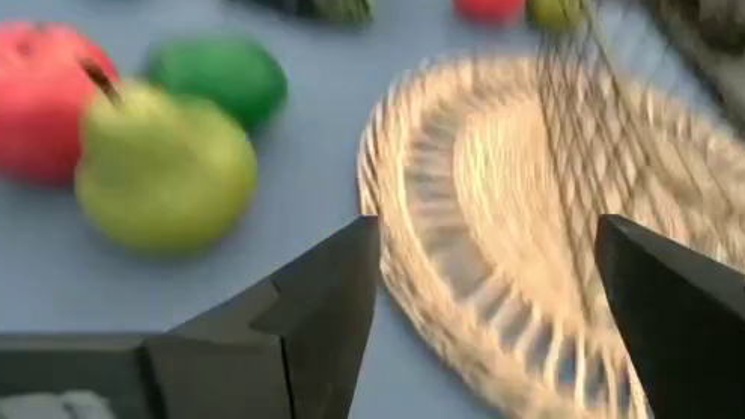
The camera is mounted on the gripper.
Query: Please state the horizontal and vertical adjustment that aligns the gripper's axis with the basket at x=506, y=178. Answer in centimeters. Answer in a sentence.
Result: To line the gripper up with the basket at x=506, y=178 in its own frame, it should move 3.6 centimeters to the right and 8.4 centimeters down.
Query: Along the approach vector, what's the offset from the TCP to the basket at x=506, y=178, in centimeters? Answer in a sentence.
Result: The gripper's remaining advance to be level with the basket at x=506, y=178 is 21.6 centimeters.
